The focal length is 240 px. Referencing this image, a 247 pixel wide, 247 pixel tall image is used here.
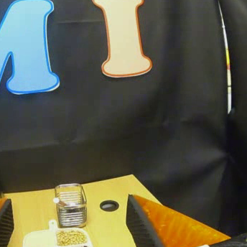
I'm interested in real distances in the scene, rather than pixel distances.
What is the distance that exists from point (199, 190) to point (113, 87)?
56.9 centimetres

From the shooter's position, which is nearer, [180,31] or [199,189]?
[180,31]

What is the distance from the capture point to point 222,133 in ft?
2.715

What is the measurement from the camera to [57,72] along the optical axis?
23.01 inches

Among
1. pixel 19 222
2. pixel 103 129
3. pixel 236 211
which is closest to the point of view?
pixel 19 222

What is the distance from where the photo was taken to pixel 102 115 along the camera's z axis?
68.0 centimetres

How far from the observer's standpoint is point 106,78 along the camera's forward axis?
25.66 inches

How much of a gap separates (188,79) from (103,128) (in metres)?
0.341

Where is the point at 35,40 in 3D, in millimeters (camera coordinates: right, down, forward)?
(-222, -247, 531)

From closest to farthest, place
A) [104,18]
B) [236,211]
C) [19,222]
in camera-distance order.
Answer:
[19,222] < [104,18] < [236,211]

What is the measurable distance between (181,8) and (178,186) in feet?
2.334

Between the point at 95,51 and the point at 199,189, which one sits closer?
the point at 95,51

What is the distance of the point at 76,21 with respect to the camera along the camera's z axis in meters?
0.564

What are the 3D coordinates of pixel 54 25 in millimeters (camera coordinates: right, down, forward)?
(-173, -298, 542)

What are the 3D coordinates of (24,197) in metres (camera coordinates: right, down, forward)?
(-0.287, 0.266, 0.622)

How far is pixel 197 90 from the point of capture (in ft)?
2.505

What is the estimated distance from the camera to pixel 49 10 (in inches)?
20.53

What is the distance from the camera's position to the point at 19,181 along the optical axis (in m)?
0.629

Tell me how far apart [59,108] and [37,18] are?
0.289m

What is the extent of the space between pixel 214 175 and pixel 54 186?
0.605m

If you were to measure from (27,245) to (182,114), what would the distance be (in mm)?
645

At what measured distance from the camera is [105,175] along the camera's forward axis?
0.753m
